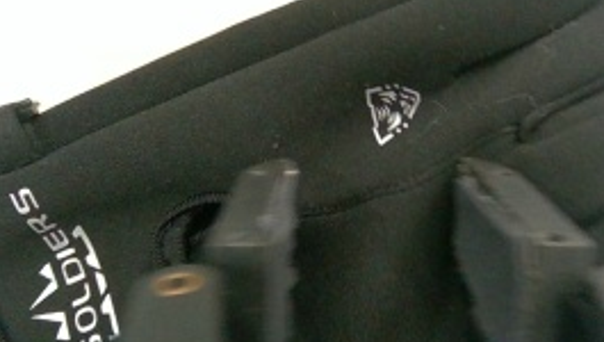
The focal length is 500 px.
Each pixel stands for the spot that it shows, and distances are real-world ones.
Operator: What is the distance between point 329,62 and point 352,23, measured point to point?
Robot: 1 centimeter
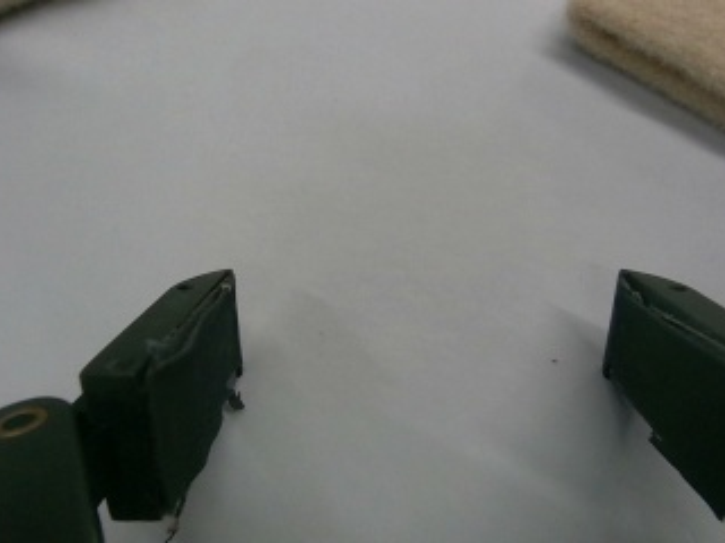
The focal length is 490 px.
Operator: What is the distance between point 465,204 and point 21,385, measured point to point?
Robot: 11 centimeters
